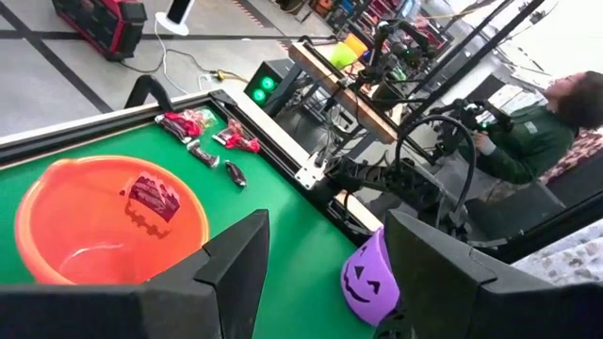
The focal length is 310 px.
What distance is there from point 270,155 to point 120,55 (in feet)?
5.658

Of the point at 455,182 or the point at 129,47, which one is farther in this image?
the point at 129,47

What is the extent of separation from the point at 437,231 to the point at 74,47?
235.5 centimetres

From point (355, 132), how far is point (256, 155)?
2.228m

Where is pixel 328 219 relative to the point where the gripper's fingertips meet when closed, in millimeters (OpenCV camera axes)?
(50, 97, 635)

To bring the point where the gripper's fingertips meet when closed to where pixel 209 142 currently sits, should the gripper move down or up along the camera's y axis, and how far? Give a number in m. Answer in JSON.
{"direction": "up", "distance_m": 0.083}

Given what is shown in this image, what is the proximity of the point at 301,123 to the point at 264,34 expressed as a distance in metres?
2.068

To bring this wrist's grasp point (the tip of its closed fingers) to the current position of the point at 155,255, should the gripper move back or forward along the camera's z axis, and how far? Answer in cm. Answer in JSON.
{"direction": "forward", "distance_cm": 26.5}

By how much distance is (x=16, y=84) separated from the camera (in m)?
1.427

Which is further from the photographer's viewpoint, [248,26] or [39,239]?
[248,26]

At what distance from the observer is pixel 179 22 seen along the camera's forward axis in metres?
2.696

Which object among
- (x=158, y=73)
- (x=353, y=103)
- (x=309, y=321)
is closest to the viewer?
(x=309, y=321)

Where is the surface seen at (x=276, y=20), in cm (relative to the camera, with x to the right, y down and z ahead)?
(-43.5, -244.2, 488.0)

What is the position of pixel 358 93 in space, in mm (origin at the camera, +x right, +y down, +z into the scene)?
(316, -452, 1757)

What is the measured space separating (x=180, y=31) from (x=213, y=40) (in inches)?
15.69

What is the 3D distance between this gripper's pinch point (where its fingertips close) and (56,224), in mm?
343

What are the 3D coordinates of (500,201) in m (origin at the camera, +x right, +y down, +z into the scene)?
(1.423, 0.215, 2.186)

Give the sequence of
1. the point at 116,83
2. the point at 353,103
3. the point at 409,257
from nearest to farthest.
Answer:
1. the point at 409,257
2. the point at 353,103
3. the point at 116,83

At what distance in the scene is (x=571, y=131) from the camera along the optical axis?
1496 millimetres

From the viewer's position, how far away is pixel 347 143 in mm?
2878

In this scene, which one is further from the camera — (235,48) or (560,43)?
(560,43)

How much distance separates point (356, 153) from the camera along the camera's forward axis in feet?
5.734

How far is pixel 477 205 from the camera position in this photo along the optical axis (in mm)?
2282

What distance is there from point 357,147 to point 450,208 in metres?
1.393

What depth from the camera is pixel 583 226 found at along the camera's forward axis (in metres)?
0.561

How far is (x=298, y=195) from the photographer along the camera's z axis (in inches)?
28.97

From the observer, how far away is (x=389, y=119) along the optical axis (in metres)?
1.781
